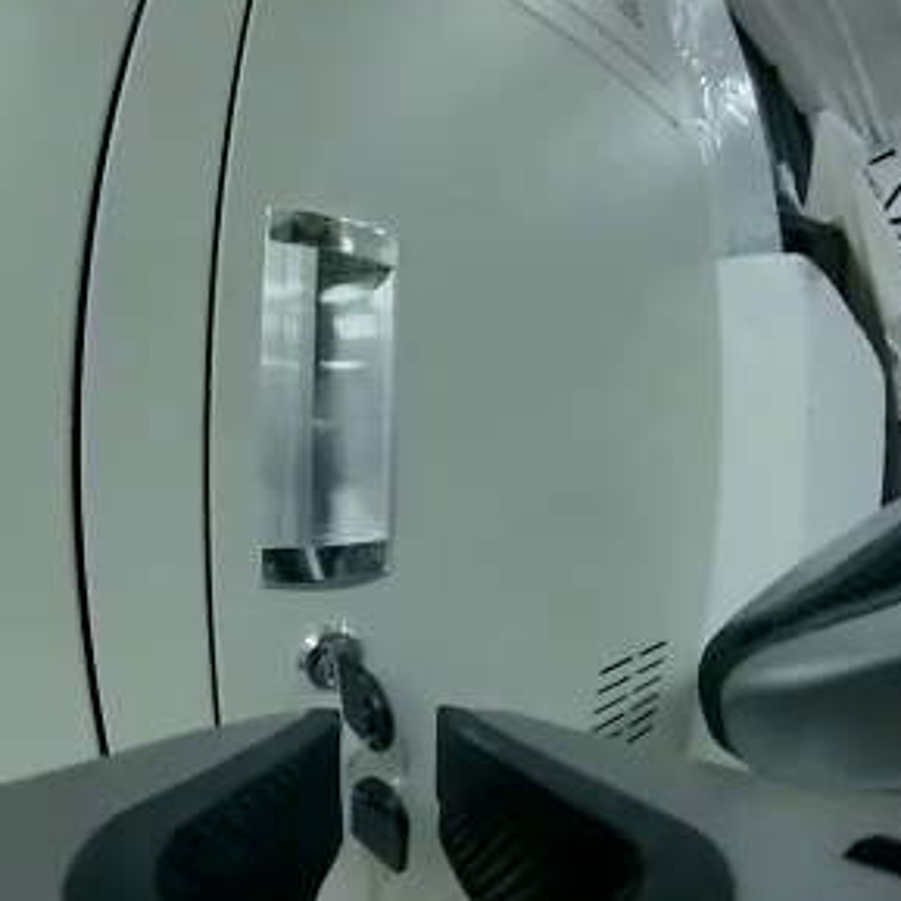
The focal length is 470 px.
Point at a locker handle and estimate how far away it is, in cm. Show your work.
Location: (328, 400)
Endpoints: (325, 585), (329, 217)
Size in pixels = √((329 - 325)² + (585 - 217)²) = 368 px
Actual size ≈ 11.1 cm
Distance = focal length · actual size / size in pixels = 470 · 11.1 / 368 = 14.2 cm
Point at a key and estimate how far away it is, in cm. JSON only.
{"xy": [356, 699], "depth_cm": 13.4}
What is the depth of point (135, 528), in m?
0.110
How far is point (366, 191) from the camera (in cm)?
13.5
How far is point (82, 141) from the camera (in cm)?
9.3
